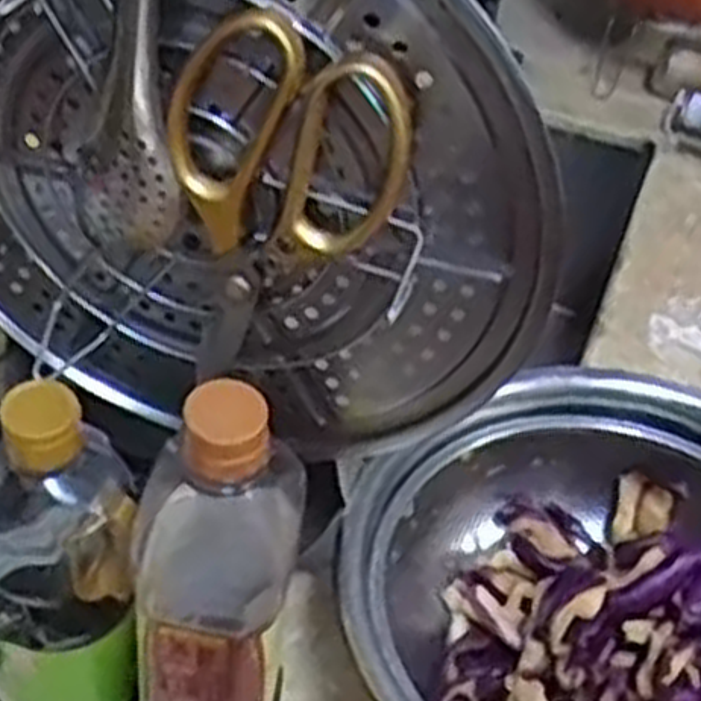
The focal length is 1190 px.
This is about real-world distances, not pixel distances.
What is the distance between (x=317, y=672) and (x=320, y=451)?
6.18 inches

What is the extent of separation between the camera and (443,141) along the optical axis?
0.454m

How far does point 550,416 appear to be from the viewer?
725 millimetres

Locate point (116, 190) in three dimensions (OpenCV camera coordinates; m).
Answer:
(-0.097, -0.066, 0.485)

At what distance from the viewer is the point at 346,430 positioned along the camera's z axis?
0.587 metres

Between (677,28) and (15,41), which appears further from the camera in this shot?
(677,28)

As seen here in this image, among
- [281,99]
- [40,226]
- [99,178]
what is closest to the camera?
[281,99]

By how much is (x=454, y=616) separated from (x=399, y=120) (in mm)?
357

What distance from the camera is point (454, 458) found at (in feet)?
2.297

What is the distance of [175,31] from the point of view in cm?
44.5

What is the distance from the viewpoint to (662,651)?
65.2cm

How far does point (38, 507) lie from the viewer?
0.525m

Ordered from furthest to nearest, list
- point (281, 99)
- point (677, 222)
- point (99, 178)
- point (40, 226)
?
point (677, 222), point (40, 226), point (99, 178), point (281, 99)

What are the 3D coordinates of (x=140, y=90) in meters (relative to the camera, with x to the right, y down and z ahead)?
(-0.081, -0.101, 0.455)

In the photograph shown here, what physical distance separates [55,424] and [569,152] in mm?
792

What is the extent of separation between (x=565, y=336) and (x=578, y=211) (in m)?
0.162

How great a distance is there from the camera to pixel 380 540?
0.651 m

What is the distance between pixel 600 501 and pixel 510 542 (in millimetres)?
65

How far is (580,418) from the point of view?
0.728 meters

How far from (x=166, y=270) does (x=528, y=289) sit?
0.163 meters

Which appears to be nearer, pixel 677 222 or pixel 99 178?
pixel 99 178

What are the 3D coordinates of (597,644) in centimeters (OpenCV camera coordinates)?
(13.2, 15.7, 64.8)

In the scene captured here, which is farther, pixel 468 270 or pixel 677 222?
pixel 677 222
